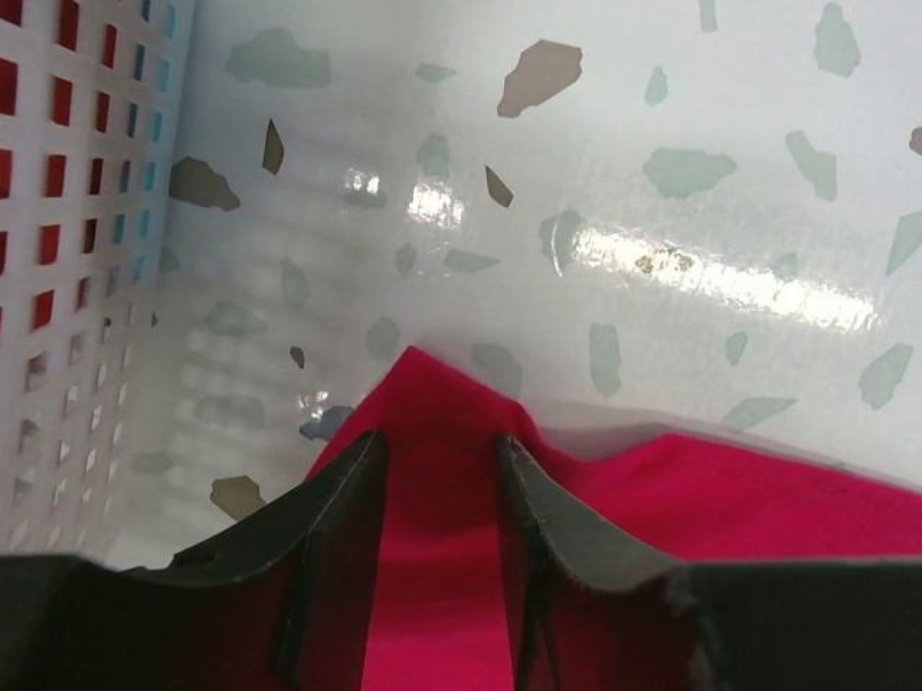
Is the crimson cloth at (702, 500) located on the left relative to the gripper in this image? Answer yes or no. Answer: No.
